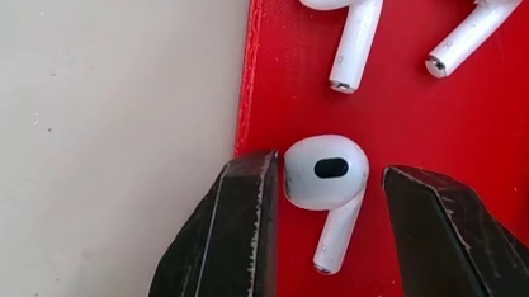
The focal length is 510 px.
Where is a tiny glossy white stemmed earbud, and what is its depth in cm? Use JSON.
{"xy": [324, 165], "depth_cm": 10.1}
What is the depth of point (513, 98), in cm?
11.4
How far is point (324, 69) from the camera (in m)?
0.104
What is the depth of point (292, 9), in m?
0.101
